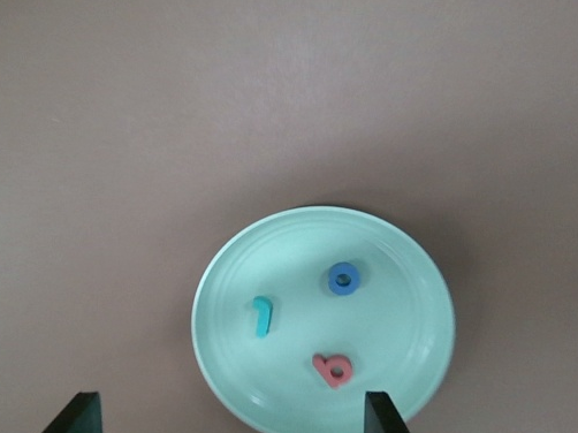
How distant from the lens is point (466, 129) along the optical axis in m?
0.33

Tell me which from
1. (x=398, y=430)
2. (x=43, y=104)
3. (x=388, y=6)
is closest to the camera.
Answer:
(x=398, y=430)

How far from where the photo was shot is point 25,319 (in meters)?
0.38

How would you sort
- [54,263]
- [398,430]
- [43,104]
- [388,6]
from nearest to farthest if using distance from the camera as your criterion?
[398,430]
[388,6]
[43,104]
[54,263]

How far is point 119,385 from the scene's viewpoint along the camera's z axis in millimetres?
383

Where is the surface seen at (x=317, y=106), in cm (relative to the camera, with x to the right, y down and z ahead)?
(2.0, -8.0, 33.2)

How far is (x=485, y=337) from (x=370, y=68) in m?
0.23

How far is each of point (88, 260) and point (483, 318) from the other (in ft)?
1.06

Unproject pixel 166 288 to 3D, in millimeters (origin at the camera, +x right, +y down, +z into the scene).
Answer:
(-102, 60, 364)

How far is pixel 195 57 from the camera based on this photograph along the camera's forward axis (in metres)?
0.33

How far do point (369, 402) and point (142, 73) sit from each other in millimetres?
287

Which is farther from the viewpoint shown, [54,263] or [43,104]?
[54,263]

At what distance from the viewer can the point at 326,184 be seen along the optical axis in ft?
1.12

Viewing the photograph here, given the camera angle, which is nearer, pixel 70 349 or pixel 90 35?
pixel 90 35

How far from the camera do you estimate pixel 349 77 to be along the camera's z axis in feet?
1.07

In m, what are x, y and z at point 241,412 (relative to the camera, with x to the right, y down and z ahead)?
(-0.039, 0.159, 0.353)

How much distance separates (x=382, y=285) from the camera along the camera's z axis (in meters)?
0.35

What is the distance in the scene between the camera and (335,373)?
364 mm

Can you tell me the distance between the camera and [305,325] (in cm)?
35.8

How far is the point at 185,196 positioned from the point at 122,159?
0.188ft

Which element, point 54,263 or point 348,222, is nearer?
point 348,222

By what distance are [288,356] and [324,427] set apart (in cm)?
6.6

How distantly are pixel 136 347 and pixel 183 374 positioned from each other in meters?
0.05
